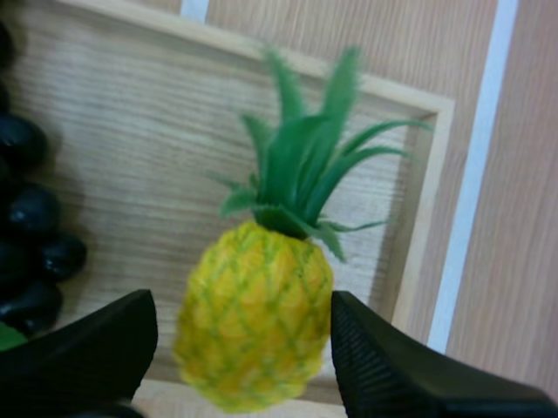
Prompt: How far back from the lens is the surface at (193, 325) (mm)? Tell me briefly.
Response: Somewhere near 112 mm.

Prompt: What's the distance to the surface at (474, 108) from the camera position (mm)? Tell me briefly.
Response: The camera is 187 mm from the surface at (474, 108).

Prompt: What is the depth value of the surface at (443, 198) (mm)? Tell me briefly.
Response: I'd say 187 mm.

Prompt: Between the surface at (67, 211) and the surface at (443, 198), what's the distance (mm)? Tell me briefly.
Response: Somewhere around 189 mm.

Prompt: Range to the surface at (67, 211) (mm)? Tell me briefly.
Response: It's 150 mm away.

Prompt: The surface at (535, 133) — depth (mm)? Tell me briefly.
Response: It's about 193 mm away.

